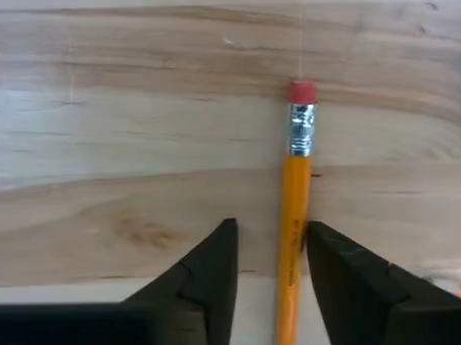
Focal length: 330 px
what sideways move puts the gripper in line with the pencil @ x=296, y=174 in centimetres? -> right 0.4
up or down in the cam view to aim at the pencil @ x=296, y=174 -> up
